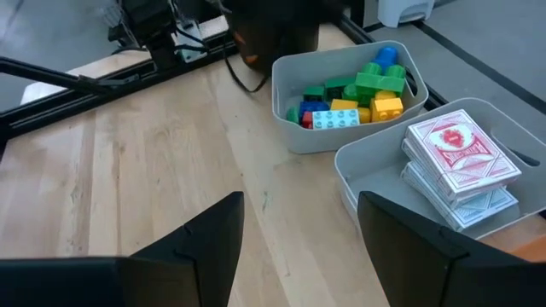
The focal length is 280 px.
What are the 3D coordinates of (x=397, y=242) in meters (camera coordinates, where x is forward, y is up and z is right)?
(0.077, -0.024, 0.035)

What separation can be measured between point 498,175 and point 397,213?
0.257m

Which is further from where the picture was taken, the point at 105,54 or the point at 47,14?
the point at 47,14

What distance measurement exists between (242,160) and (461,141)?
11.15 inches

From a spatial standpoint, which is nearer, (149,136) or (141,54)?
(149,136)

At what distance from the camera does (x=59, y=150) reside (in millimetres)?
514

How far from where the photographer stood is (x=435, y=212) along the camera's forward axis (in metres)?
0.327

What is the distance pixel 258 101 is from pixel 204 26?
0.313 m

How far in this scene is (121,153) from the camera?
0.481 meters

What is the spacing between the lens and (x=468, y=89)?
1.523 meters

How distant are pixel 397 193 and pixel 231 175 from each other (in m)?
0.230

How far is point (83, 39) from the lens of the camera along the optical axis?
2.575 m

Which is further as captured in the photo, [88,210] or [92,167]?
[92,167]

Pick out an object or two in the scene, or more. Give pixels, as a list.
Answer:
- clear plastic bin (293, 107)

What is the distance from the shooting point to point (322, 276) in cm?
31.1

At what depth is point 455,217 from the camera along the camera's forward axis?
285mm

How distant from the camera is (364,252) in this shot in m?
0.319

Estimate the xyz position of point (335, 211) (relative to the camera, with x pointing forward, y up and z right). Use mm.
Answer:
(354, -72, 79)
